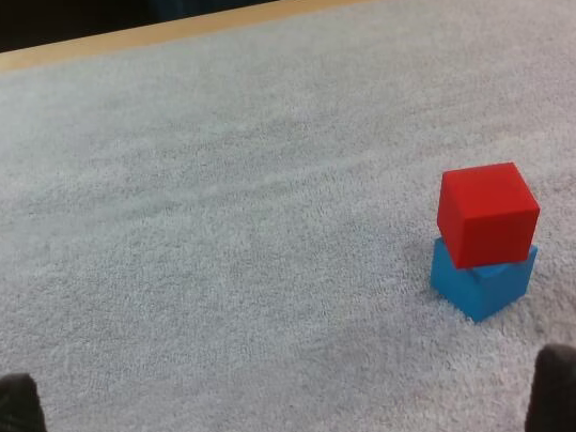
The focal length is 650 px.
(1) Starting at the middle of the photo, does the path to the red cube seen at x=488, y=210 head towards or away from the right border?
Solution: towards
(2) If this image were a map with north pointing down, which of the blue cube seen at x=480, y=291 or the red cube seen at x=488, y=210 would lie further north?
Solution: the blue cube
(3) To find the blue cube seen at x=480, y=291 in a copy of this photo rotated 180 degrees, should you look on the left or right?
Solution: left
